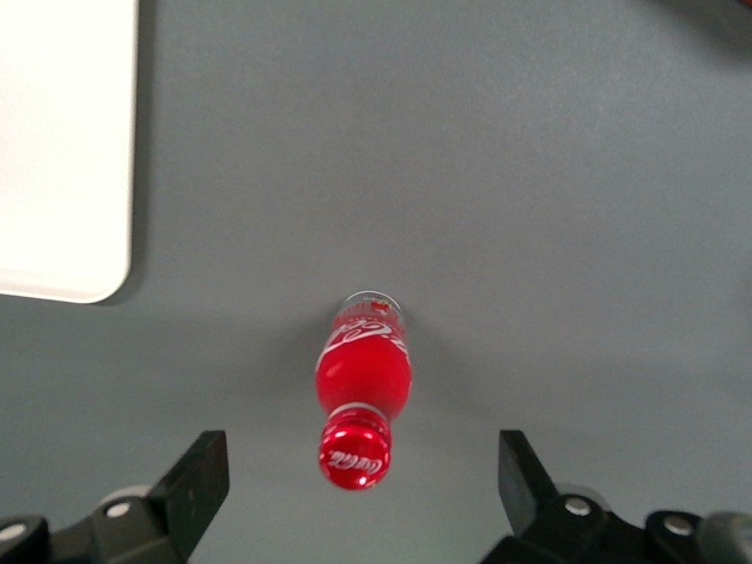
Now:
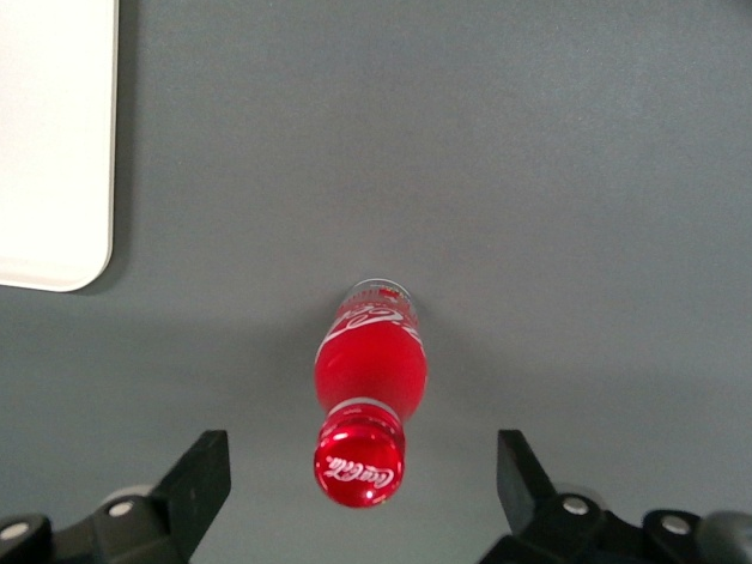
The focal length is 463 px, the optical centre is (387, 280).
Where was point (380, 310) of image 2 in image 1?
[371, 324]
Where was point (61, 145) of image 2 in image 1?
[83, 169]
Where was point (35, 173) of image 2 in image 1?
[59, 194]
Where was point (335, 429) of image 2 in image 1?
[336, 428]
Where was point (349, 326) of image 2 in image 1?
[345, 339]
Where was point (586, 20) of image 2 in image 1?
[556, 61]
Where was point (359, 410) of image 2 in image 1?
[355, 413]
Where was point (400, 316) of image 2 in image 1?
[389, 329]
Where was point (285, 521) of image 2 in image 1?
[286, 505]
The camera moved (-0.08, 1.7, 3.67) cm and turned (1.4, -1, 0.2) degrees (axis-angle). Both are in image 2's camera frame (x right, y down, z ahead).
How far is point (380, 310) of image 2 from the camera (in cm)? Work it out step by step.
Match in image 1: (371, 324)
Lens distortion: small
With the camera's turn undone = (371, 324) rotated by (-1.4, 1, -0.2) degrees = (379, 335)
Shift in y = 335 - 310 = 25 px
Pixels from centre = 335 - 280 = 55 px
Depth = (focal length * move down - pixels from centre * move ahead) / shift = (463 * 1.7 - 55 * 3.67) / 25 = (787.1 - 201.85) / 25 = 585.25 / 25 = 23.4 cm
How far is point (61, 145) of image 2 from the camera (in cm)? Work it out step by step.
Match in image 1: (83, 169)
Lens distortion: small
With the camera's turn undone = (83, 169) rotated by (-1.4, 1, -0.2) degrees = (96, 183)
Shift in y = 183 - 145 = 38 px
Pixels from centre = 183 - 280 = -97 px
Depth = (focal length * move down - pixels from centre * move ahead) / shift = (463 * 1.7 - (-97) * 3.67) / 38 = (787.1 - (-355.99)) / 38 = 1143.09 / 38 = 30.1 cm
